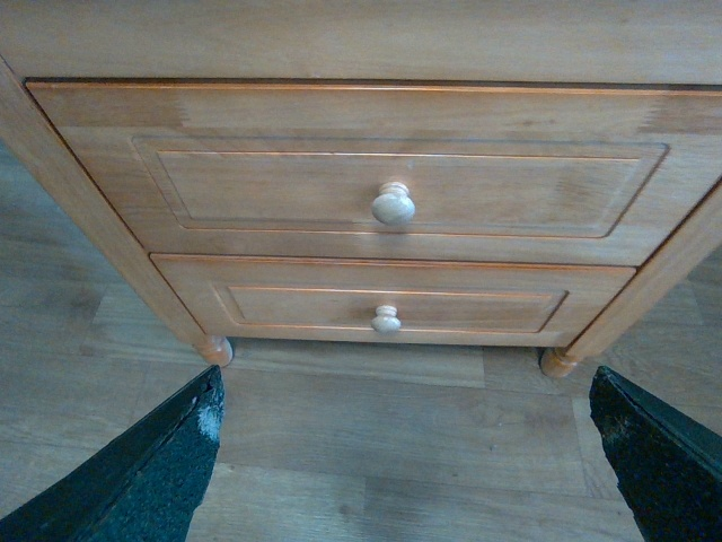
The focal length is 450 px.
**Question:** Is the gripper going to be short of the drawer seen at [283, 186] even after moving 0.11 metres in the direction it points? Write 1 for yes and 0 for no.
**Answer:** 1

**Question:** How far sideways must you move the gripper to be aligned with the drawer seen at [283, 186], in metres?
**Answer:** Left: 0.056 metres.

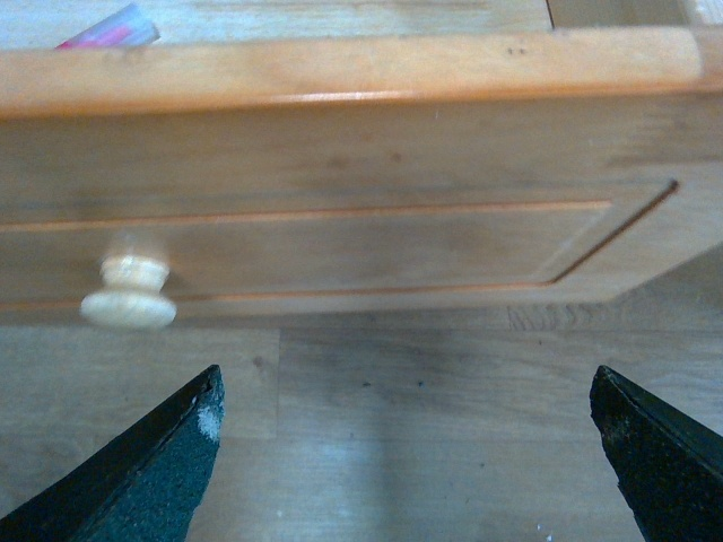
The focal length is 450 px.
**Question:** Is the gripper going to be short of the drawer seen at [362, 237] even after moving 0.02 metres in the direction it points? Write 1 for yes and 0 for no.
**Answer:** 1

**Question:** How far sideways must you move the gripper to be aligned with the round knob seen at [128, 296], in metres?
**Answer:** Left: 0.074 metres.

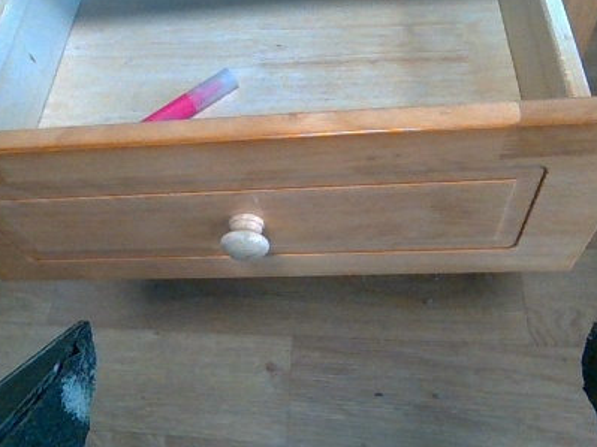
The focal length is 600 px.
**Question:** Is the gripper going to be short of the open drawer seen at [397, 213] even after moving 0.07 metres in the direction it points? Write 1 for yes and 0 for no.
**Answer:** 1

**Question:** How far sideways must you move the gripper to be aligned with the pink marker seen at [190, 99], in metres?
**Answer:** Left: 0.068 metres.

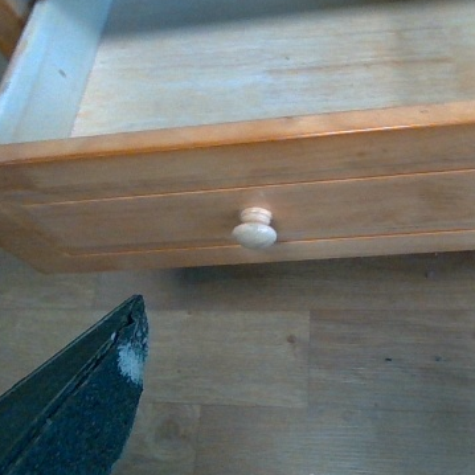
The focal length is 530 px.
**Question:** Is the gripper going to be short of the drawer seen at [282, 132] even after moving 0.1 metres in the direction it points? Write 1 for yes and 0 for no.
**Answer:** 1

**Question:** How far sideways must you move the gripper to be aligned with the drawer seen at [282, 132], in metres?
**Answer:** Left: 0.021 metres.

